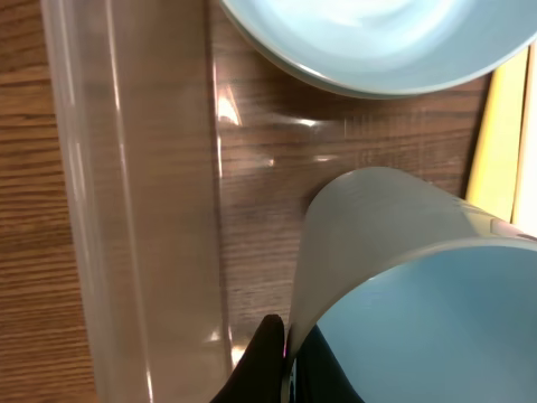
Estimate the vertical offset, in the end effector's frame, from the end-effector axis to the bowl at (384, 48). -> 64 mm up
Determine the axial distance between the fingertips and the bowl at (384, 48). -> Approximately 88 mm
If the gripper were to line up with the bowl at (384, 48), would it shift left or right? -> Right
